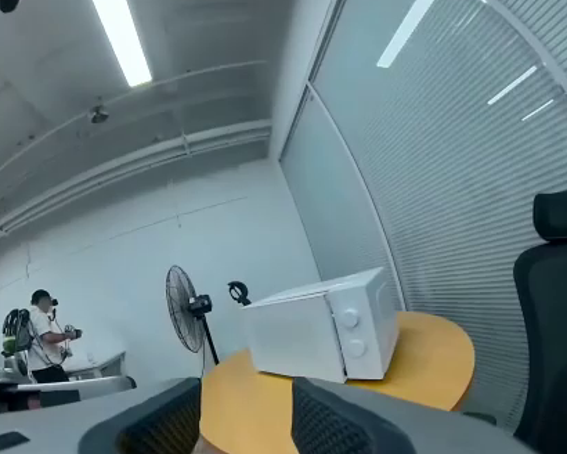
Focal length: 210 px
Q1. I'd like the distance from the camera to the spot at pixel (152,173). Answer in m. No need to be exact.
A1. 2.4 meters

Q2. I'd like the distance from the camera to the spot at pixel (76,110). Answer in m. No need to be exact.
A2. 1.3 meters

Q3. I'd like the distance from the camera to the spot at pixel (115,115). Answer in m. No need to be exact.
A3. 1.9 meters

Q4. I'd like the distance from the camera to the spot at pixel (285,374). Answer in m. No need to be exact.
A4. 0.6 meters

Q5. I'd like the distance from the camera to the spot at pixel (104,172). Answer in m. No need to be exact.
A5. 1.8 meters

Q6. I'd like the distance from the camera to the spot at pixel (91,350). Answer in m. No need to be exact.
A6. 1.6 meters

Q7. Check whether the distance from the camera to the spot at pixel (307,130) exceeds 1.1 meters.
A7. yes

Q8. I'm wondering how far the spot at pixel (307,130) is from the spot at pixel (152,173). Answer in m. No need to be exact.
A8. 2.0 meters

